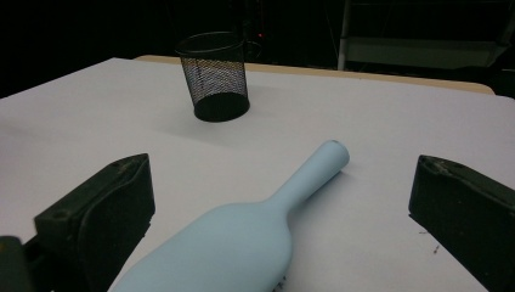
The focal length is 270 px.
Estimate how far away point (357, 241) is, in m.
0.20
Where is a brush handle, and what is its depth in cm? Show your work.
Position in the image: (328, 161)
Edges: (299, 169), (318, 187)
Apparent span = √((318 - 299)² + (187 - 169)²) = 26 px
Physical span ≈ 2.2 cm
Depth = focal length × physical span / apparent span = 270 × 2.2 / 26 = 22.8 cm
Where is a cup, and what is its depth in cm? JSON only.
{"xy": [209, 51], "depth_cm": 30.6}
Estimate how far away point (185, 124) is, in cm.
36.3
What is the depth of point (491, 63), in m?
1.32
